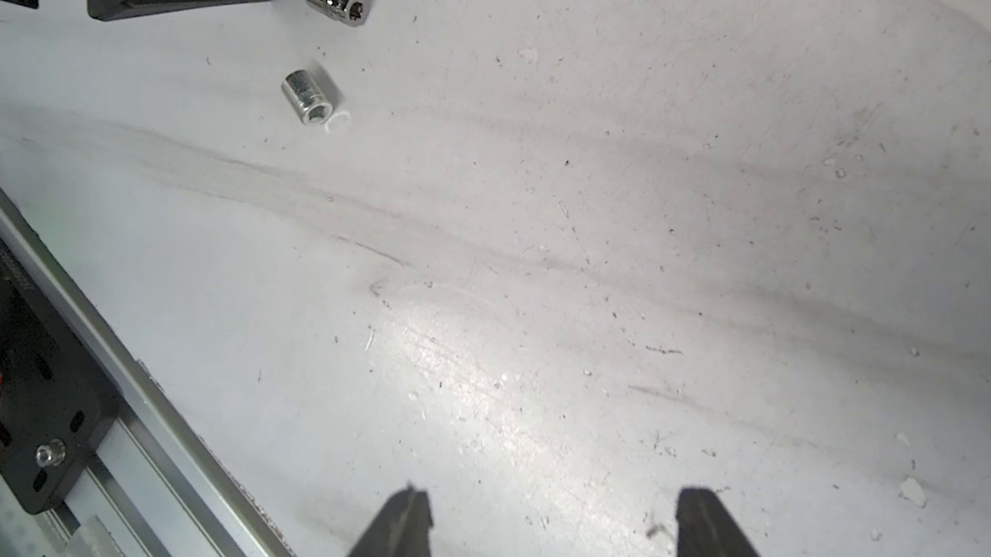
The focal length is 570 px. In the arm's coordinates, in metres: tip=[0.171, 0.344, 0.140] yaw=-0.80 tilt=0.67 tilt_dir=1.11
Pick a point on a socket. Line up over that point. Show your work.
Socket: pixel (313, 99)
Spot straight below the gripper: (643, 394)
Error right in the image: about -0.145 m
Error up in the image: about 0.116 m
Image right, in the arm's axes = (cos(yaw), sin(yaw)) = (cos(-0.80), sin(-0.80)) = (0.697, -0.717)
Image up, in the arm's axes = (-sin(yaw), cos(yaw)) = (0.717, 0.697)
Move = error right * image right + error up * image up = -0.145 * (0.697, -0.717) + 0.116 * (0.717, 0.697) = (-0.018, 0.185) m
Goal = tip + move = (0.171, 0.344) + (-0.018, 0.185) = (0.153, 0.529) m
Length of the move = sqrt((-0.018)^2 + 0.185^2) = 0.186 m
Lined up before moving (within 0.02 m)? 0.186 >= 0.02, so no
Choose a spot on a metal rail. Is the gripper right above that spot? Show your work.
Metal rail: pixel (158, 461)
Spot straight below the gripper: (643, 394)
Error right in the image: about -0.233 m
Error up in the image: about -0.042 m
Image right, in the arm's axes = (cos(yaw), sin(yaw)) = (cos(-0.80), sin(-0.80)) = (0.697, -0.717)
Image up, in the arm's axes = (-sin(yaw), cos(yaw)) = (0.717, 0.697)
Move = error right * image right + error up * image up = -0.233 * (0.697, -0.717) + (-0.042) * (0.717, 0.697) = (-0.193, 0.138) m
Goal = tip + move = (0.171, 0.344) + (-0.193, 0.138) = (-0.022, 0.482) m
Length of the move = sqrt((-0.193)^2 + 0.138^2) = 0.237 m
Lined up (within 0.02 m)? 0.237 >= 0.02, so no
